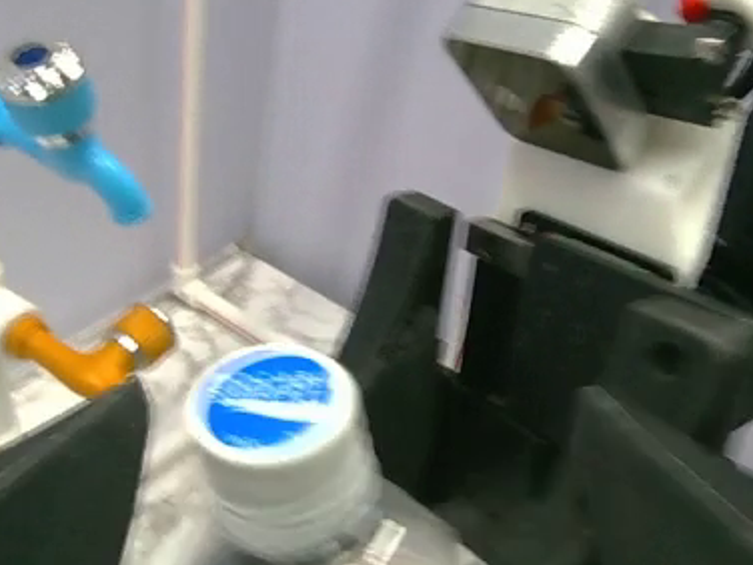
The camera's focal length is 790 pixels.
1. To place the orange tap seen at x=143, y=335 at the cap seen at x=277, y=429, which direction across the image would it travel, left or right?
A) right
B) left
A
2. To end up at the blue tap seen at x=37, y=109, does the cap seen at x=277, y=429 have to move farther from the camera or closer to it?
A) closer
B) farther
B
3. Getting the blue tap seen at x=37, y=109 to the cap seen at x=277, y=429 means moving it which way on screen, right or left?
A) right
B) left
A
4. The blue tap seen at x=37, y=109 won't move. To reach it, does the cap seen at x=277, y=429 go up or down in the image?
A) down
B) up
B
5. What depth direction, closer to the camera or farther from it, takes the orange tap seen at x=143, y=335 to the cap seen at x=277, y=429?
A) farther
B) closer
B
